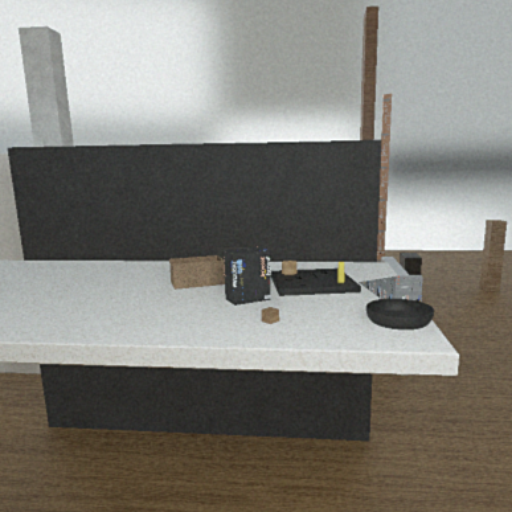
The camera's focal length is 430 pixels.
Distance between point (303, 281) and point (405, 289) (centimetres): 21
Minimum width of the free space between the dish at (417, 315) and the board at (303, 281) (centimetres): 11
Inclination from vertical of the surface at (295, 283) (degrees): 88
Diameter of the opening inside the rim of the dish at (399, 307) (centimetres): 9
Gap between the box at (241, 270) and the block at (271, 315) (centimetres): 9
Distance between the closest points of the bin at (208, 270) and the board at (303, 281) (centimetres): 10
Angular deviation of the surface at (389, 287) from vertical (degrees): 0
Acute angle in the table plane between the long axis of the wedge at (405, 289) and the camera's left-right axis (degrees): 85
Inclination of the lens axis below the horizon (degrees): 10
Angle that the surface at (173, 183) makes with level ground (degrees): 90
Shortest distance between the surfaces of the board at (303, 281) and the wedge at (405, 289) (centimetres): 2
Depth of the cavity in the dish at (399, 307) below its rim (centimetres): 2
